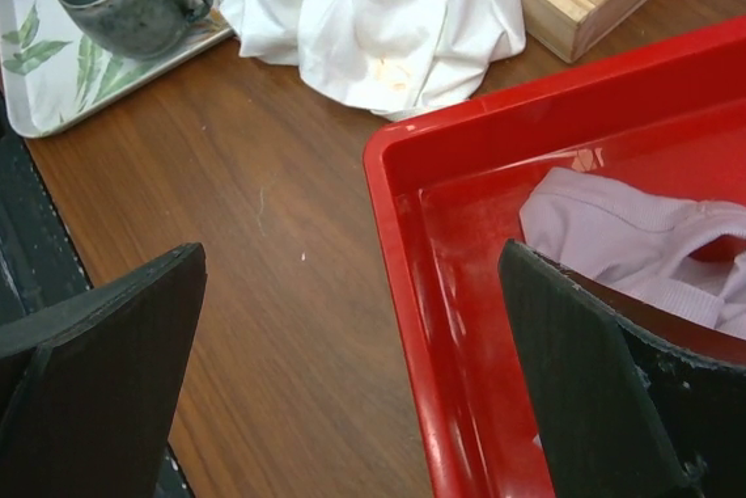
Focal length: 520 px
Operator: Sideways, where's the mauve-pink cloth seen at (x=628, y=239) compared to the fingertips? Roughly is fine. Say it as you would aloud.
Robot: sixteen centimetres right
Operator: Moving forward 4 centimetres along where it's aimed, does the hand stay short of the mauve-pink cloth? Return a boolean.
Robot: true
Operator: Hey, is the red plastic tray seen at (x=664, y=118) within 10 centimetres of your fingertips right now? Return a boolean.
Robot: false
